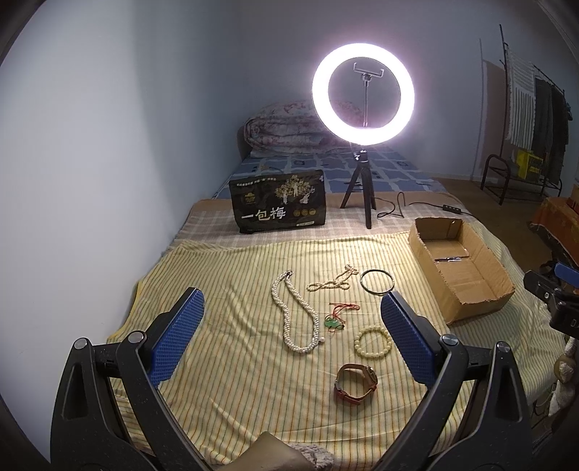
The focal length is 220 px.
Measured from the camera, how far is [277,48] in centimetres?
121.0

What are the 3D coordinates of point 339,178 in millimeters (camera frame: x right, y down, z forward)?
(215, -217, 938)

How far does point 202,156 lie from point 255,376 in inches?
30.39

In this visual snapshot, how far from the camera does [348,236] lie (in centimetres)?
54.6

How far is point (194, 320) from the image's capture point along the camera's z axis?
9.7cm

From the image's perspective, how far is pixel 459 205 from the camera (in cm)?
63.0

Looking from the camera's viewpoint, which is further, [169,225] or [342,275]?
[169,225]

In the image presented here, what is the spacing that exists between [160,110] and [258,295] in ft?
1.807

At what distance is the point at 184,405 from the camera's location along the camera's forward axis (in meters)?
0.219

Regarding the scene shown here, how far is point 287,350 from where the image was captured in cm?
30.9

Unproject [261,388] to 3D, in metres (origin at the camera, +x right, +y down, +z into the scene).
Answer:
(-0.041, 0.225, 0.254)

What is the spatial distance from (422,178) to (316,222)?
0.705 meters

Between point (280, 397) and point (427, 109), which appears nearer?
point (280, 397)

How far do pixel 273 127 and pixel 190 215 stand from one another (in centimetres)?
77.6

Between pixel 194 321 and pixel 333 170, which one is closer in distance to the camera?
pixel 194 321

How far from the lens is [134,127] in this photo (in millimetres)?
389

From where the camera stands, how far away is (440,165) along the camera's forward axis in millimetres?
1745
